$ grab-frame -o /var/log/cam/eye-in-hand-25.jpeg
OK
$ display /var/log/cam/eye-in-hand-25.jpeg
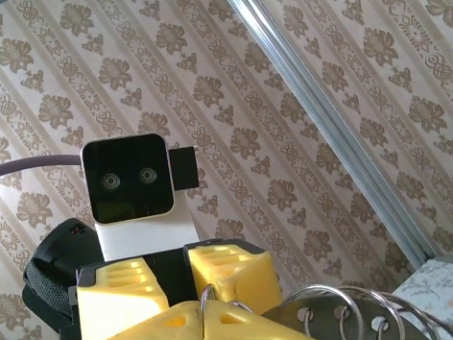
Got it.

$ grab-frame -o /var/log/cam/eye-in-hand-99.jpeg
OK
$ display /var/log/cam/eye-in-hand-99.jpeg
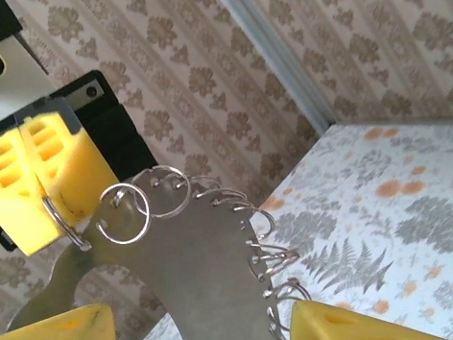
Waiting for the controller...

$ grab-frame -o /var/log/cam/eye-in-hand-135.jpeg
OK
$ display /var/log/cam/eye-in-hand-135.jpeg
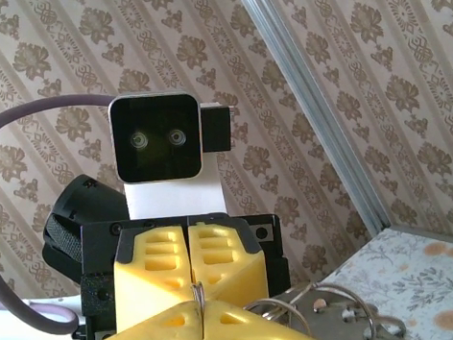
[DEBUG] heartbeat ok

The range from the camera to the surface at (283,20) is 810 millimetres.
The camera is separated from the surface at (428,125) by 663 millimetres.
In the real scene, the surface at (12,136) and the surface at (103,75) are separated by 208 millimetres, point to point.
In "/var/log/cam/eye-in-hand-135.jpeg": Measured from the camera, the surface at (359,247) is 937 millimetres away.
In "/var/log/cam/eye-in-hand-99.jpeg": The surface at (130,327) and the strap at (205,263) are 776 millimetres apart.
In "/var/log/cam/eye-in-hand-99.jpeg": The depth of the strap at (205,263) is 159 millimetres.
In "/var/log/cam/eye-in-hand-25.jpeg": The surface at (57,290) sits 226 millimetres from the camera.
